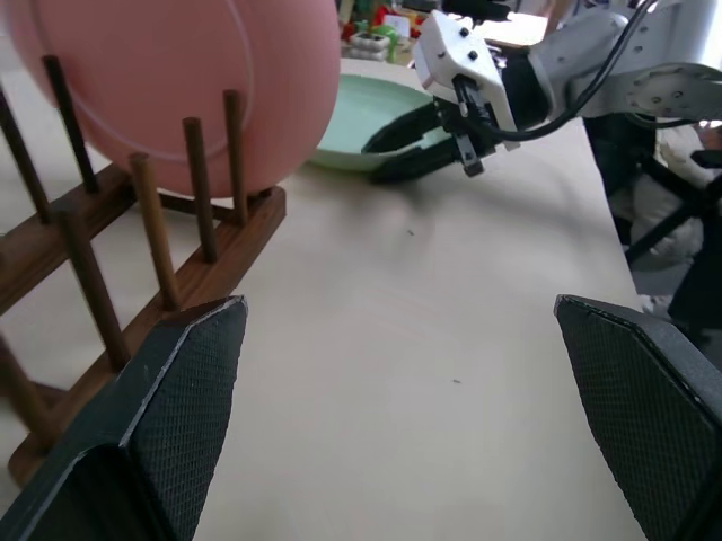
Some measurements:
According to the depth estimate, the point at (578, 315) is 3.6 inches from the camera.
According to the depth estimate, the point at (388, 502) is 6.6 inches from the camera.
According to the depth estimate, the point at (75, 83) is 9.5 inches from the camera.
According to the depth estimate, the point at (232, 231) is 10.3 inches from the camera.
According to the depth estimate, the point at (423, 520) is 6.5 inches from the camera.
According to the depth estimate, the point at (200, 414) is 3.0 inches from the camera.
